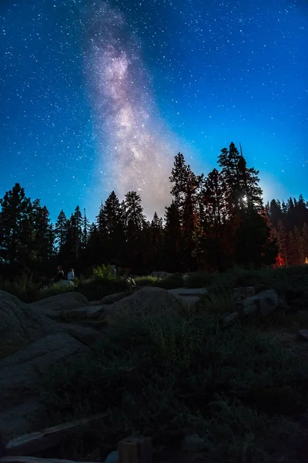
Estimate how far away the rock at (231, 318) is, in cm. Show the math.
Edges: (223, 324), (238, 312)
Real size ≈ 34.4 cm
Size in the image = √((238 - 223)² + (324 - 312)²) = 19 px
Focal length ≈ 350 px
Distance from the camera = focal length × real size / size in the image = 350 × 34.4 / 19 = 633.7 cm
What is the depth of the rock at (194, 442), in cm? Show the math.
Edges: (182, 444), (207, 443)
Real size ≈ 19.3 cm
Size in the image = √((207 - 182)² + (444 - 443)²) = 25 px
Distance from the camera = focal length × real size / size in the image = 350 × 19.3 / 25 = 270.2 cm
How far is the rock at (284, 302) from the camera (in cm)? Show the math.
Edges: (279, 295), (287, 311)
Real size ≈ 39.9 cm
Size in the image = √((287 - 279)² + (311 - 295)²) = 18 px
Distance from the camera = focal length × real size / size in the image = 350 × 39.9 / 18 = 775.8 cm
